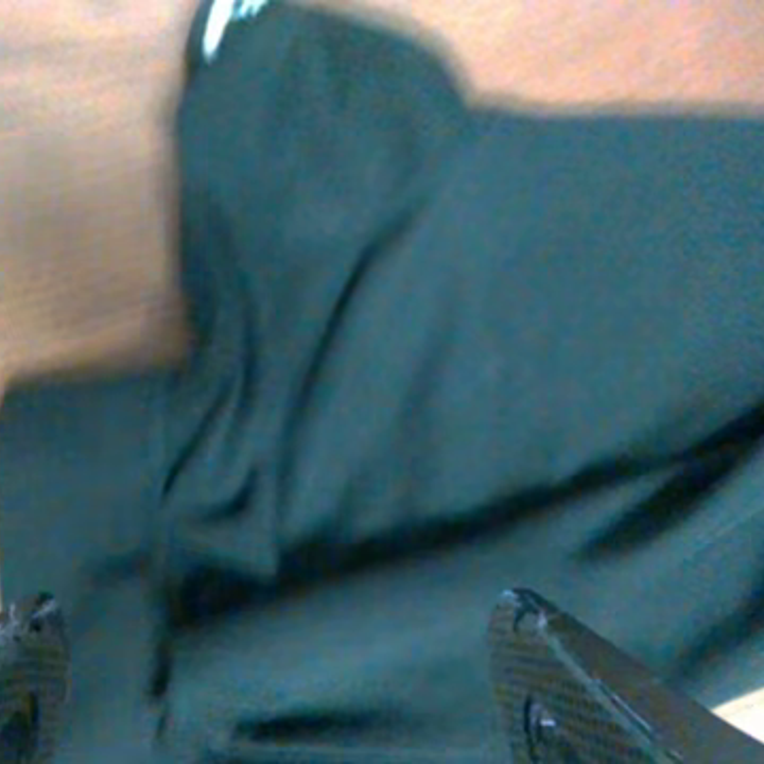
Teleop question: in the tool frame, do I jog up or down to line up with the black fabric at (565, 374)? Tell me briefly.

Move the gripper down.

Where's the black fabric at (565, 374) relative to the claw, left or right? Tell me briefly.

Right for the black fabric at (565, 374).

